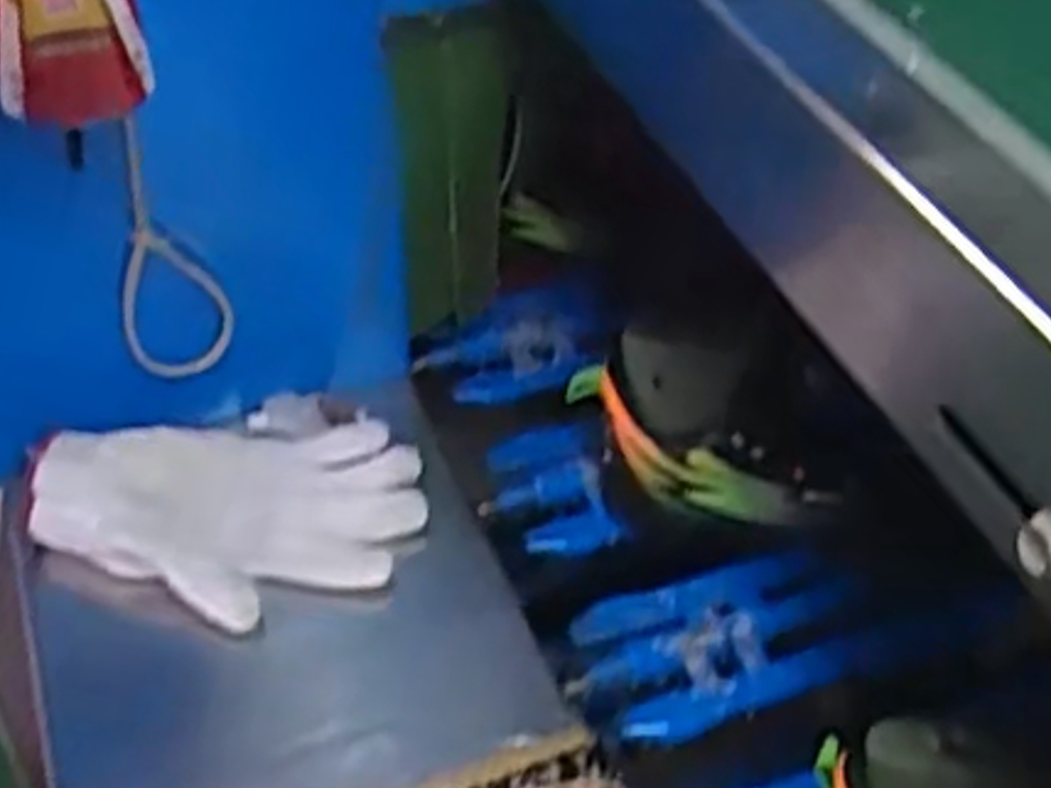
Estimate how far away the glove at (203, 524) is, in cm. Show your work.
Endpoints: (27, 530), (428, 506)
Real size: about 21.8 cm
Apparent size = sqrt((428 - 27)^2 + (530 - 506)^2) = 402 px
Focal length: about 1450 px
Distance from the camera = focal length * real size / apparent size = 1450 * 21.8 / 402 = 78.6 cm
